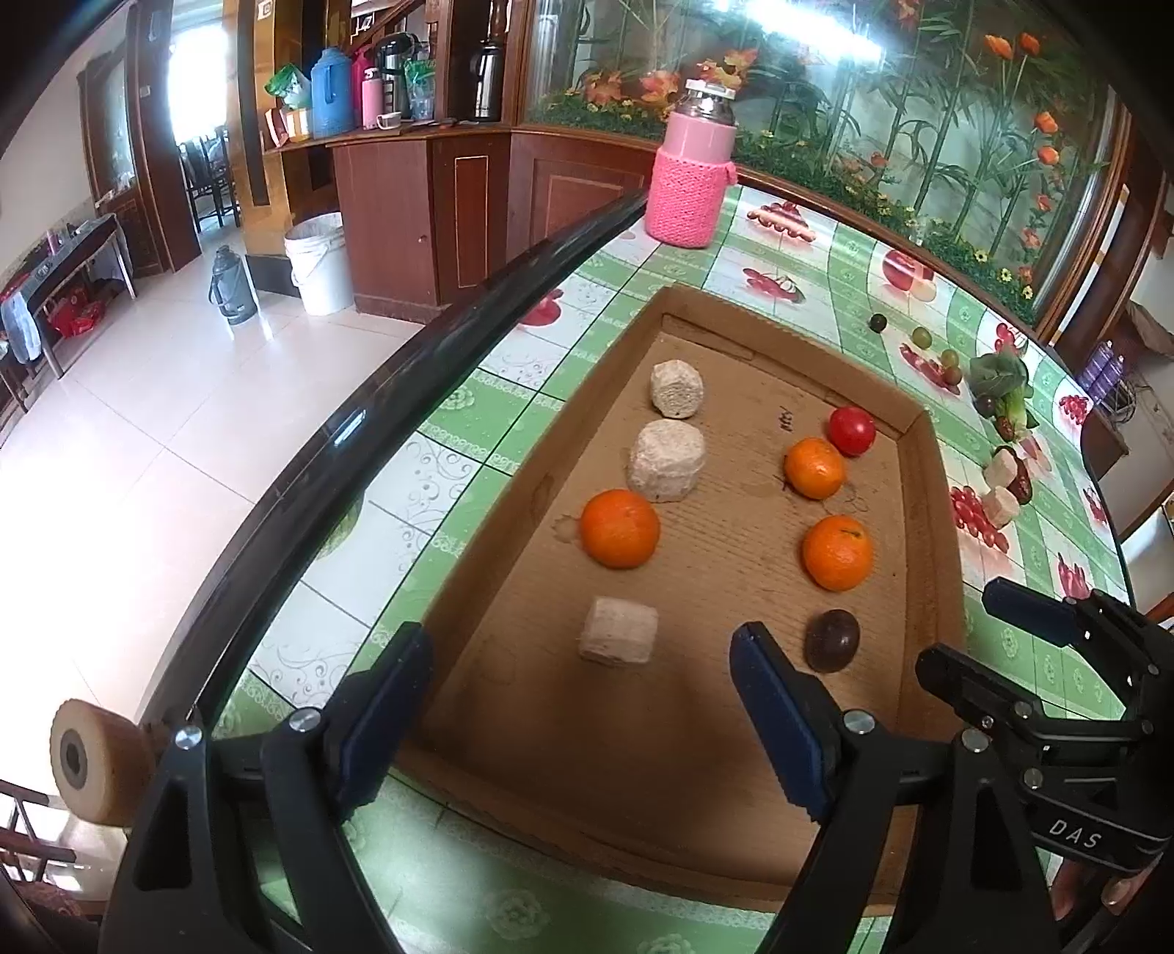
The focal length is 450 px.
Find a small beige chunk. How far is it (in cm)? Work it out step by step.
Location: (677, 390)
Endpoints: (649, 389), (704, 389)
Size in pixels = 704 - 649 = 55 px
Real size: about 2.9 cm
Distance from the camera = focal length * real size / size in pixels = 450 * 2.9 / 55 = 23.7 cm
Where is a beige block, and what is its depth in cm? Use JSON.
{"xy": [618, 632], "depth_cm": 14.7}
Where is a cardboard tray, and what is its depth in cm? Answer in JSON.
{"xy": [946, 514], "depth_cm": 18.7}
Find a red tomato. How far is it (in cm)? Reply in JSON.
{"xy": [851, 431], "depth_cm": 22.9}
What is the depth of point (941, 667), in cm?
10.8
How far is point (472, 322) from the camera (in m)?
0.27
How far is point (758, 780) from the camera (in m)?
0.14
